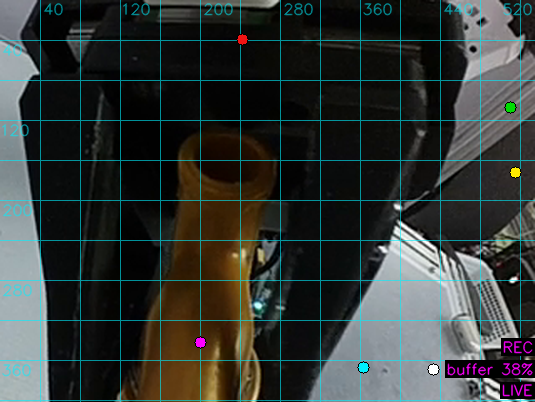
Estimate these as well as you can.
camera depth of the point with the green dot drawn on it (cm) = 64.0
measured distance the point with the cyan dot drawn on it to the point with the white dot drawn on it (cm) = 16.0
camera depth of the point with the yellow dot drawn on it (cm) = 147.6
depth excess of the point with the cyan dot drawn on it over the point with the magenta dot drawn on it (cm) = 50.3
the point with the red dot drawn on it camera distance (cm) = 11.5
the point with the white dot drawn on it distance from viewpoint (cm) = 70.9
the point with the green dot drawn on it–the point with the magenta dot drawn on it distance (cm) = 63.5
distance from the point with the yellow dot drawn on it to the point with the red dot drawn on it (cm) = 152.5
